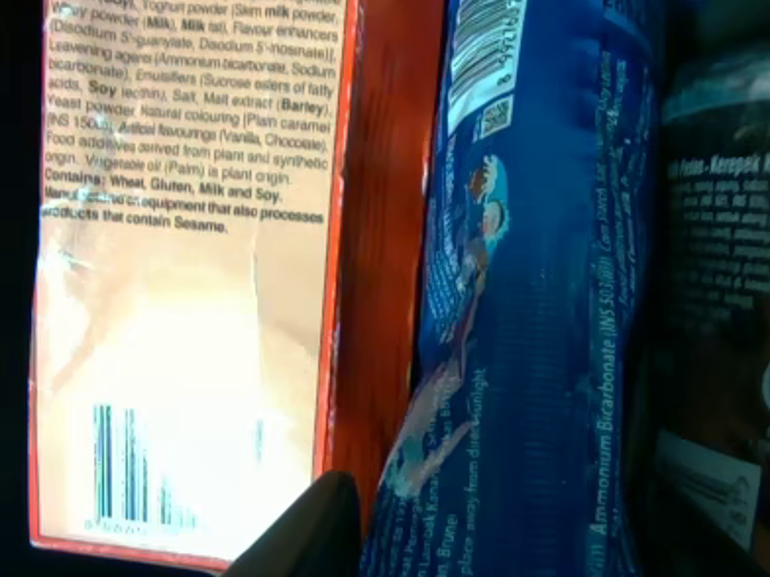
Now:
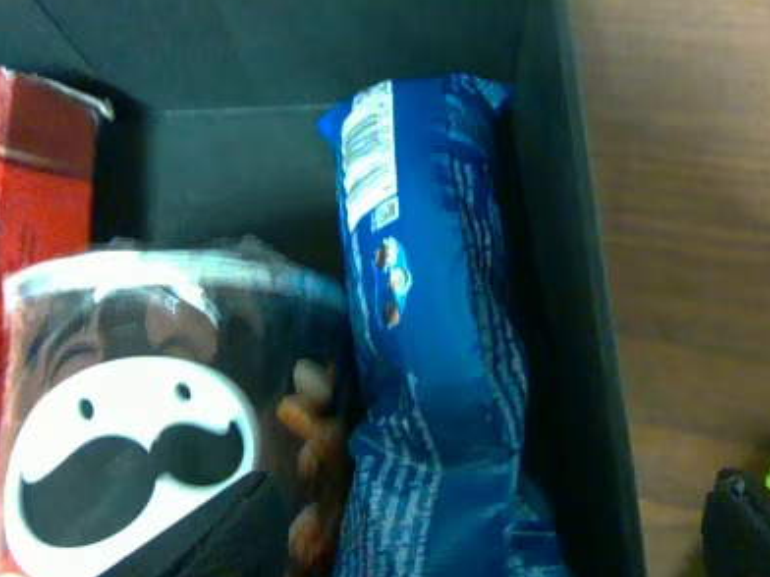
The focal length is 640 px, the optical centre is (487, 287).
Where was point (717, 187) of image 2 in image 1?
out of view
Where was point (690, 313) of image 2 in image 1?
out of view
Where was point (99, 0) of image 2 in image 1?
out of view
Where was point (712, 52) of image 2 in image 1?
out of view
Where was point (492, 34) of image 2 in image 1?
out of view
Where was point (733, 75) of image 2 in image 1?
out of view
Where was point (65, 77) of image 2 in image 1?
out of view
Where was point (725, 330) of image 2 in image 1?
out of view
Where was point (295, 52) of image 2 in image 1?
out of view
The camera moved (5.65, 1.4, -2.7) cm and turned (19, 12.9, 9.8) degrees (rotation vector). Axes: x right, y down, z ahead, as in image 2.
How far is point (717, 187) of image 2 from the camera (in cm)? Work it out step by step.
In image 1: out of view, so can't triangulate
Estimated depth: about 20.4 cm
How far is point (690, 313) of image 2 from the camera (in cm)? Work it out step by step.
In image 1: out of view, so can't triangulate
Estimated depth: about 19.1 cm
